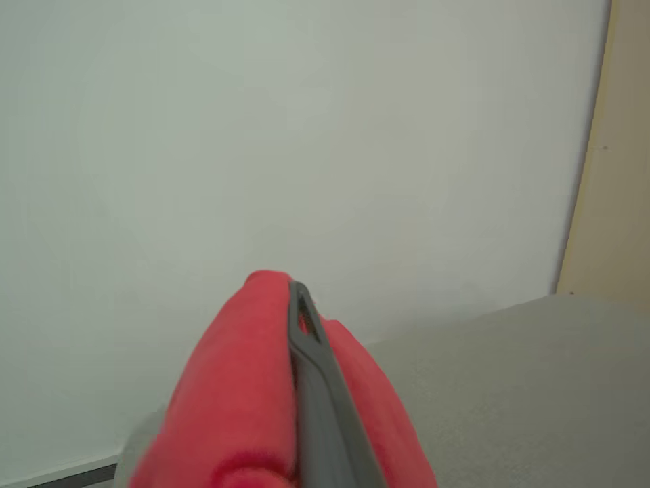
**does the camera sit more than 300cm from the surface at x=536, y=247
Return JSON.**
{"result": false}

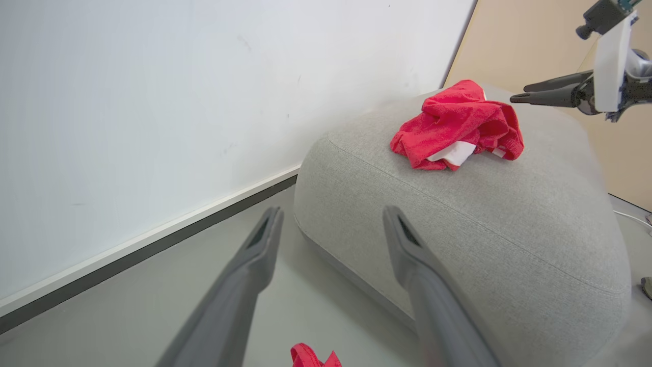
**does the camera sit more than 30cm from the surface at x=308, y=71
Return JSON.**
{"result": true}

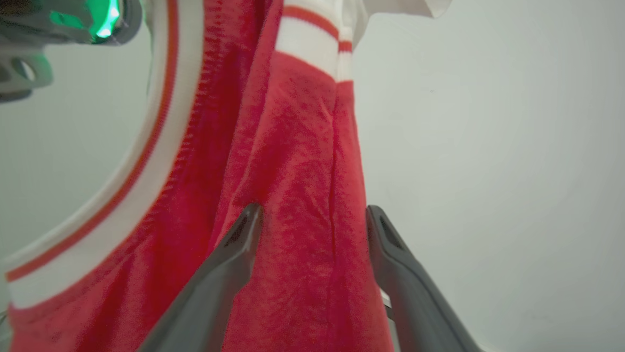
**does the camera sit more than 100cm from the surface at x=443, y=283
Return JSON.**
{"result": false}

